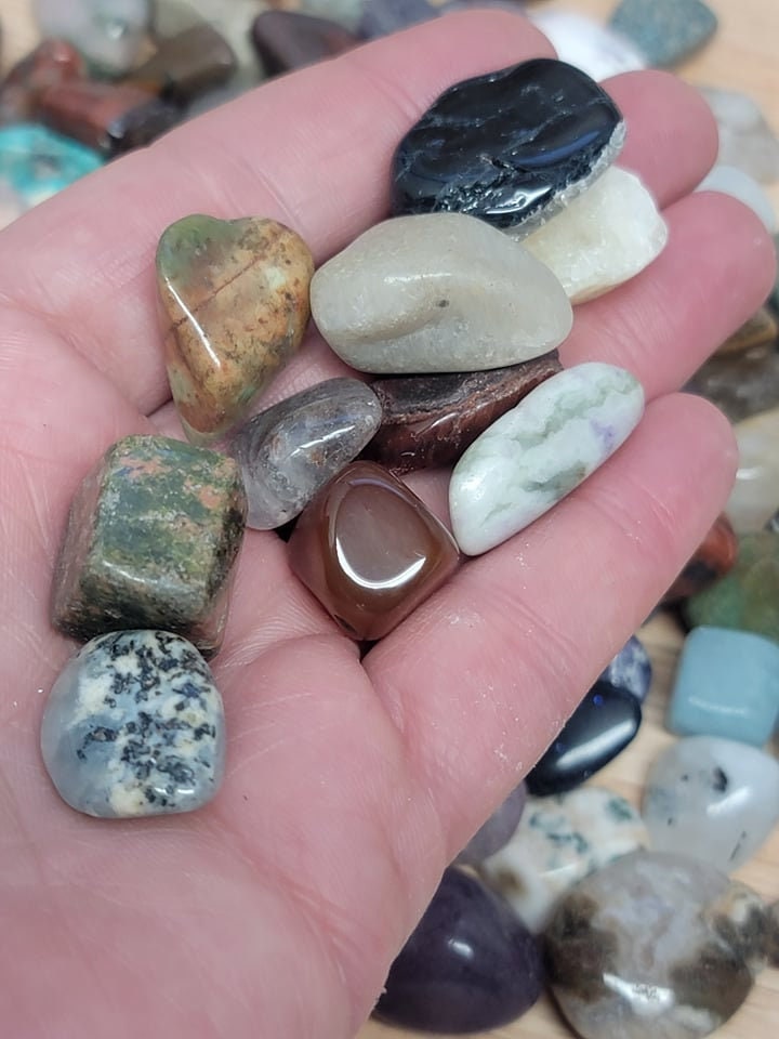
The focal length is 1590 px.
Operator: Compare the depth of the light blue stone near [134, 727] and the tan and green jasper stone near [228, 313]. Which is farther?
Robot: the tan and green jasper stone
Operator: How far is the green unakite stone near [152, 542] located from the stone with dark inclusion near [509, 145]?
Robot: 7.4 cm
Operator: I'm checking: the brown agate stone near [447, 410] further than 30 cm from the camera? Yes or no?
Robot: no
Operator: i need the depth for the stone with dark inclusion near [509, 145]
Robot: 21.1 cm
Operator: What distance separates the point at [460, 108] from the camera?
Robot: 21.8 cm
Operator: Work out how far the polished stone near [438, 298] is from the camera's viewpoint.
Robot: 20.1 cm
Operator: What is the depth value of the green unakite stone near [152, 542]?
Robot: 18.0 cm
